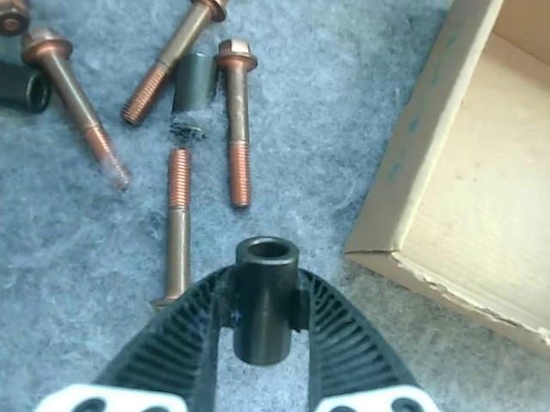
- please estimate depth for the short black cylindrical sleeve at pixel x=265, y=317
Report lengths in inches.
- Maybe 4.5 inches.
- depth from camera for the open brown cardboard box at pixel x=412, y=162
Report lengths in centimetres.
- 14.9 centimetres.
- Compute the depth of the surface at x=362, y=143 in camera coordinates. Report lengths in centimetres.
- Estimated at 19.4 centimetres.
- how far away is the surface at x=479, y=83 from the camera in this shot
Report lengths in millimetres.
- It's 209 millimetres away.
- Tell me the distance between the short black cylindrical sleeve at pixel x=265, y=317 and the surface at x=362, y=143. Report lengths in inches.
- Close to 4.4 inches.
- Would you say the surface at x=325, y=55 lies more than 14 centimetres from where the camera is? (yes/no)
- Yes.
